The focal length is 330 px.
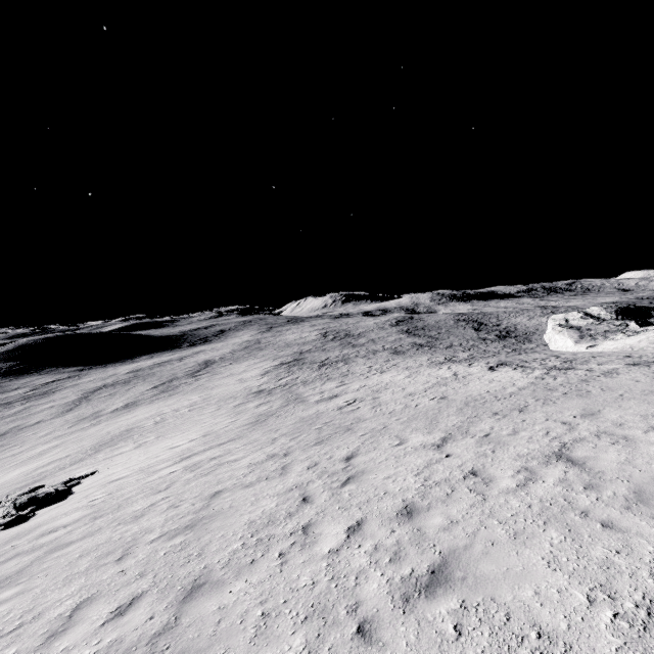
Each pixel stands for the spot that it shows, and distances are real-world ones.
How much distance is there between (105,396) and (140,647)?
58.5 meters

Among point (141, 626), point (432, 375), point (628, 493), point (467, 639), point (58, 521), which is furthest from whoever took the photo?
point (432, 375)

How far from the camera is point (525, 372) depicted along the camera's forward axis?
21.6 meters

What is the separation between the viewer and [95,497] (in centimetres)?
1236

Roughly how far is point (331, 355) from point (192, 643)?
2075 inches

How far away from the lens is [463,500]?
6676 millimetres

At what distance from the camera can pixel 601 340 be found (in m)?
36.1

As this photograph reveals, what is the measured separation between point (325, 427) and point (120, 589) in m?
9.89

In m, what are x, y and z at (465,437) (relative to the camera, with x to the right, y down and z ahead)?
(4.41, 3.53, 10.41)

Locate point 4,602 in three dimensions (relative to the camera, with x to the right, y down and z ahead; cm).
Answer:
(-640, 547, 650)

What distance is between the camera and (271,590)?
5156 millimetres

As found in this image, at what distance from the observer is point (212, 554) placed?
6.49m

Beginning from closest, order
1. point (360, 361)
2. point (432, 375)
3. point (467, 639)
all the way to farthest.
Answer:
1. point (467, 639)
2. point (432, 375)
3. point (360, 361)

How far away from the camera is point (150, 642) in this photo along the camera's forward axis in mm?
4590

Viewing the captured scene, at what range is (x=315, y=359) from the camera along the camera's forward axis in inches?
2172

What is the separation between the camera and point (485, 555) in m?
4.98

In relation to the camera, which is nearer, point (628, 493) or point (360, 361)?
point (628, 493)

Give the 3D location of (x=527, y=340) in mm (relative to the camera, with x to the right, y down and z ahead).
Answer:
(33006, 2268, 53750)

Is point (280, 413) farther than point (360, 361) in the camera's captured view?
No

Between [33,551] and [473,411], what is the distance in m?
14.8

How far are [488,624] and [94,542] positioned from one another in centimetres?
915

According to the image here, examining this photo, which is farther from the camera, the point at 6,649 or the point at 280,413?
the point at 280,413

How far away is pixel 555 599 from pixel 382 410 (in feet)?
42.1
